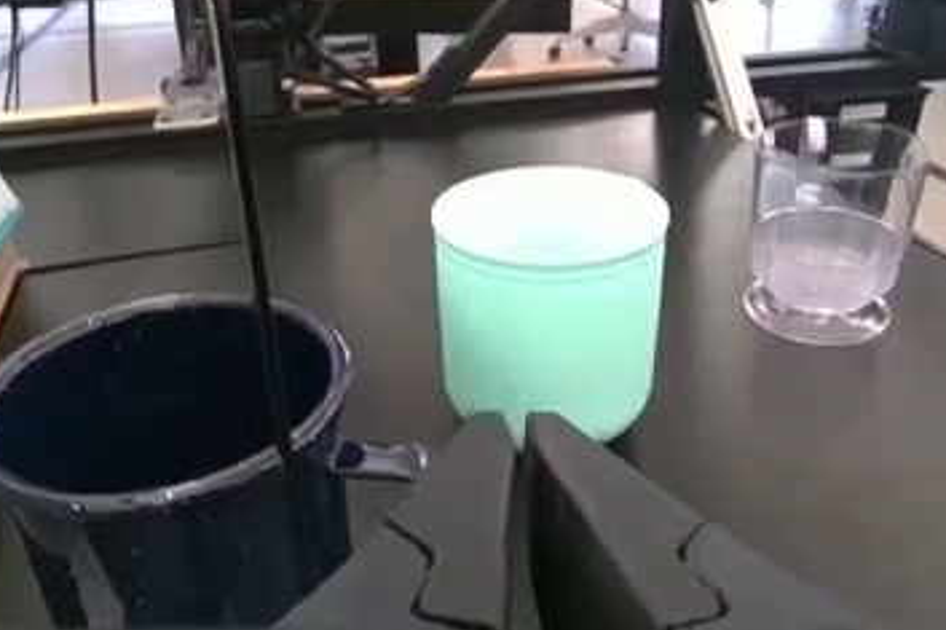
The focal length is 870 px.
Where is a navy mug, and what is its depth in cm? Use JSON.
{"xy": [183, 529], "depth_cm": 20.2}
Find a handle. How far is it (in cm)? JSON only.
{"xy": [368, 459], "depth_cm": 24.0}
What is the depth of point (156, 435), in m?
0.284
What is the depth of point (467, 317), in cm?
31.8
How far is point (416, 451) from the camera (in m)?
0.244
